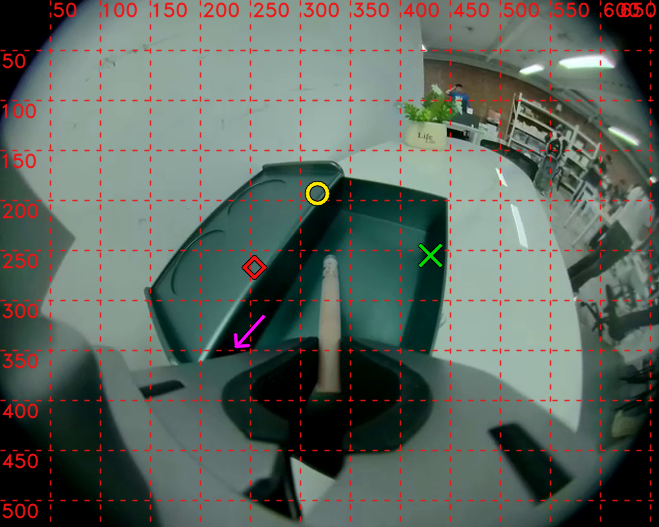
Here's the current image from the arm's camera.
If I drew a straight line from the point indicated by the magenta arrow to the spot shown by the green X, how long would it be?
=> approx. 19.8 cm
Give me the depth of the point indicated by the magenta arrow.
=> approx. 10.2 cm
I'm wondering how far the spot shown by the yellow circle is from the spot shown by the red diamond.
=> approx. 9.5 cm
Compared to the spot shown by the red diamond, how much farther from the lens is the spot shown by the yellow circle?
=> approx. 4.1 cm
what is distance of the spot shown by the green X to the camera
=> approx. 14.8 cm
